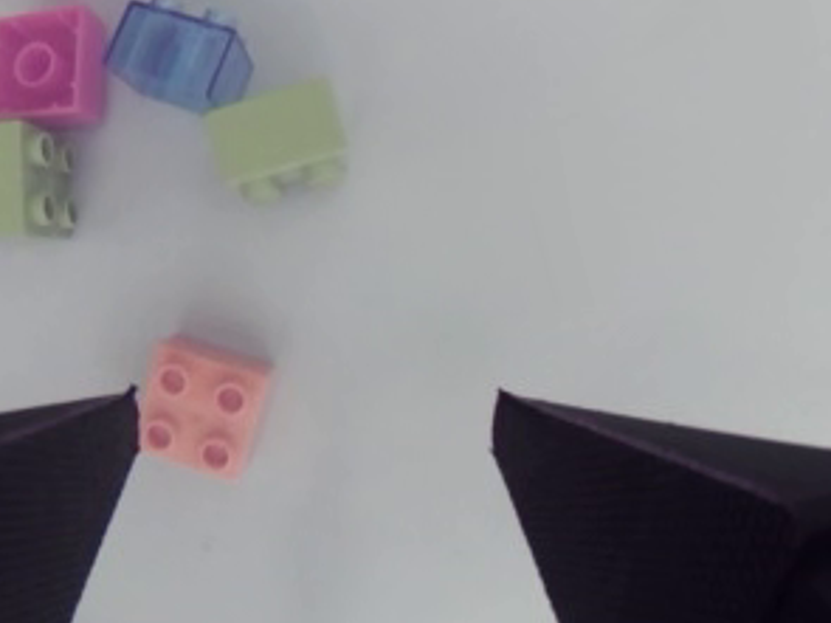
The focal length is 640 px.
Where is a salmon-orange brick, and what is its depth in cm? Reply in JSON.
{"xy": [204, 404], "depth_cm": 16.3}
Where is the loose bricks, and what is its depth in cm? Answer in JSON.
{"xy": [176, 49], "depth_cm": 15.4}
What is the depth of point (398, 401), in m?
0.18
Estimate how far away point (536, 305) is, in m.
0.18
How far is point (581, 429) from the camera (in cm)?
7.5
